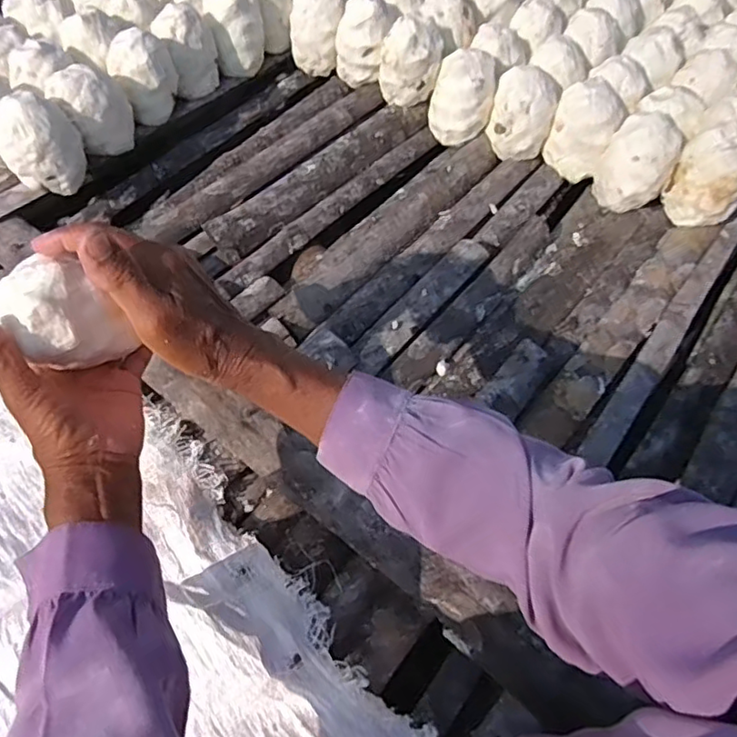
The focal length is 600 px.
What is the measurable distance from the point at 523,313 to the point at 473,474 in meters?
0.360

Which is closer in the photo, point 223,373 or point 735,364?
point 223,373

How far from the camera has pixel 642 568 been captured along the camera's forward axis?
279 mm

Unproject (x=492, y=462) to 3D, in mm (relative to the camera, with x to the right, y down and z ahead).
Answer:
(69, 53, 357)

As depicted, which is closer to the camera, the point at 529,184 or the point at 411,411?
the point at 411,411

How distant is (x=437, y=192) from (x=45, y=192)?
1.552 ft

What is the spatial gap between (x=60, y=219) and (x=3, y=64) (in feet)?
0.660

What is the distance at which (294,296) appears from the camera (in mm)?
665

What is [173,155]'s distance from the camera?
753 millimetres

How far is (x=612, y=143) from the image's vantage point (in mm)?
745

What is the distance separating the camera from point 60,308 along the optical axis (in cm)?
34.8

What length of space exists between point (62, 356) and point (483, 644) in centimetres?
36.5

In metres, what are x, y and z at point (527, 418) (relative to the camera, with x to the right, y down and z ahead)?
(0.149, 0.047, 0.605)

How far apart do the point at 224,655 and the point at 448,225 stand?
530 millimetres

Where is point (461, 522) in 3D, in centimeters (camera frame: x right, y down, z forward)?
(5.1, 8.9, 36.3)

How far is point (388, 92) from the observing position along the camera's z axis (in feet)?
2.604

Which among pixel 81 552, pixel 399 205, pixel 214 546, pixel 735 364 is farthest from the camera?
pixel 399 205

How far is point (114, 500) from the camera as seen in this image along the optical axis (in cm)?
35.8

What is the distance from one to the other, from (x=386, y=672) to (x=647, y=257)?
52.8 centimetres

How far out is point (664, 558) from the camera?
274 mm

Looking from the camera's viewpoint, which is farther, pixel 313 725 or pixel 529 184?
pixel 529 184

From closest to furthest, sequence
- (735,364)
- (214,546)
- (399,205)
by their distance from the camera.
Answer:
(214,546), (735,364), (399,205)

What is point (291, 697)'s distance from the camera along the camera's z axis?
0.463 metres
